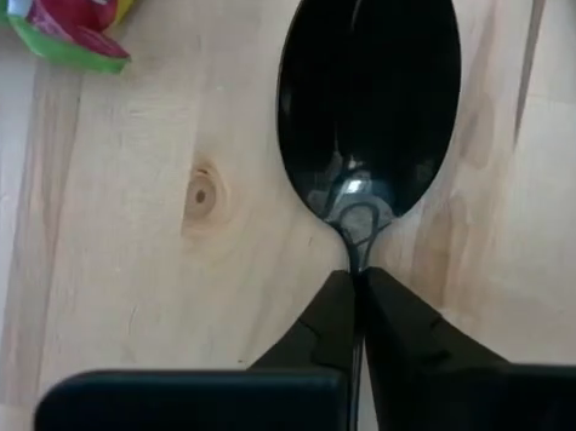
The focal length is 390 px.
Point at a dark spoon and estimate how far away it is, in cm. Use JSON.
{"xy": [369, 75], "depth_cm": 9.2}
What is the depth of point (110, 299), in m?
0.096
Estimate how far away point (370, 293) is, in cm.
8.8
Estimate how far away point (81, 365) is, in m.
0.098
